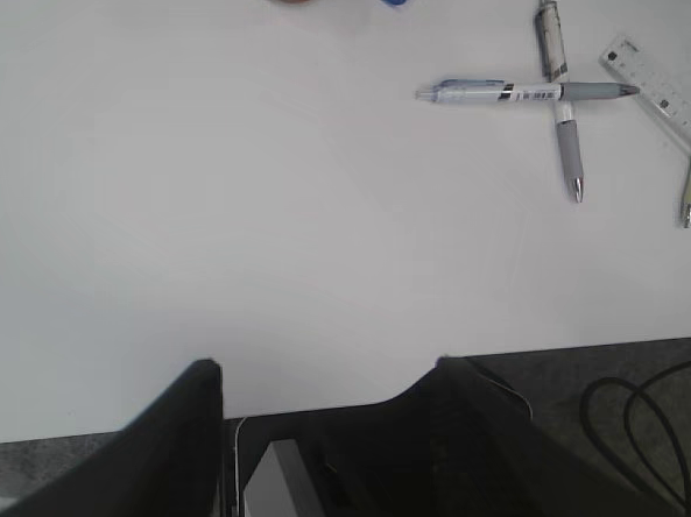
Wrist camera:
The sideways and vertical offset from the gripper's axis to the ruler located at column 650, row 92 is 0.23m to the right and 0.03m up.
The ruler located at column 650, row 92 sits 0.40m from the gripper's fingertips.
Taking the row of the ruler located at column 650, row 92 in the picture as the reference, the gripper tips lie below it.
